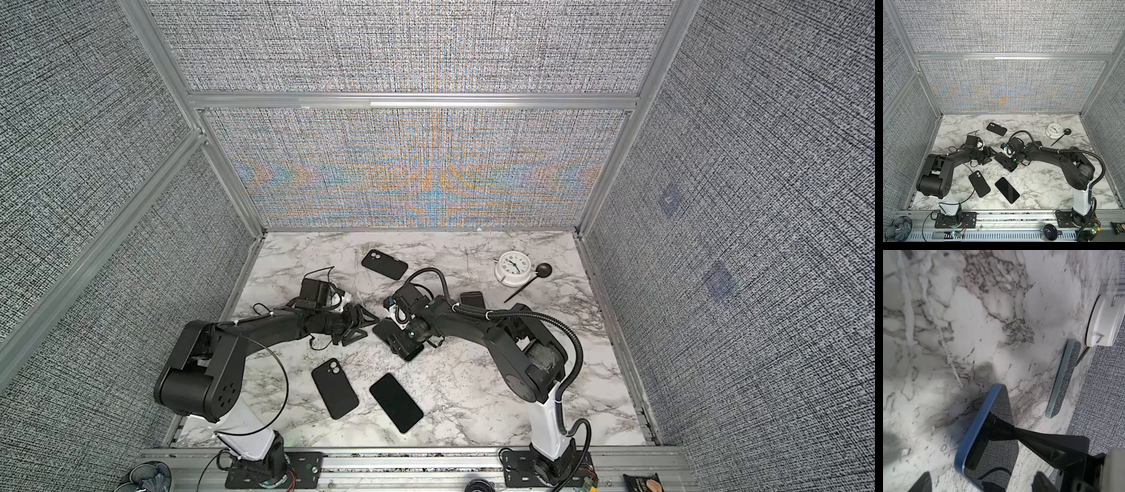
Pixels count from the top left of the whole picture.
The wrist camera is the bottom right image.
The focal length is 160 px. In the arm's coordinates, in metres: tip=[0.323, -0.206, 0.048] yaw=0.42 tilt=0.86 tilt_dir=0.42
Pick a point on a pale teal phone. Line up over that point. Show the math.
Pale teal phone: pixel (1062, 375)
Where the gripper would land: (955, 462)
Offset right in the picture: about 0.267 m
Offset up in the picture: about -0.027 m (as if seen from straight overhead; perspective puts the point's pixel above the landing spot)
Picture right, in the arm's axes = (cos(yaw), sin(yaw)) = (cos(0.42), sin(0.42)) = (0.913, 0.408)
Picture up, in the arm's axes = (-sin(yaw), cos(yaw)) = (-0.408, 0.913)
Move = offset right * picture right + offset up * picture up = 0.267 * (0.913, 0.408) + (-0.027) * (-0.408, 0.913) = (0.255, 0.084) m
Goal = tip + move = (0.323, -0.206) + (0.255, 0.084) = (0.578, -0.122) m
Distance to move = sqrt(0.255^2 + 0.084^2) = 0.268 m
Lined up to begin with (within 0.02 m)? 0.268 >= 0.02, so no
